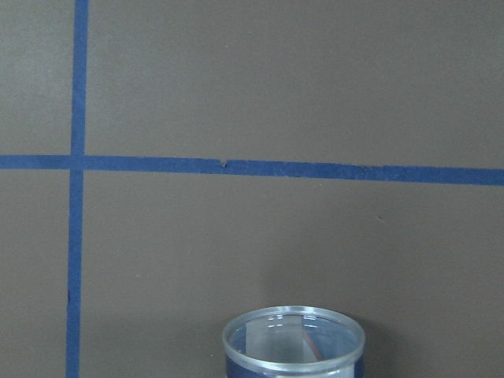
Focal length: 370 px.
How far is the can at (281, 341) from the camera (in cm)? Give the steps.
Actual size ≈ 8.0 cm
Endpoints: (223, 341), (364, 341)
Size in pixels = 364 - 223 = 141 px
Distance from the camera = focal length · actual size / size in pixels = 370 · 8.0 / 141 = 21.0 cm
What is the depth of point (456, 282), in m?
0.227
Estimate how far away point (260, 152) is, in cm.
24.0
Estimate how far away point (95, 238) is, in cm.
25.5
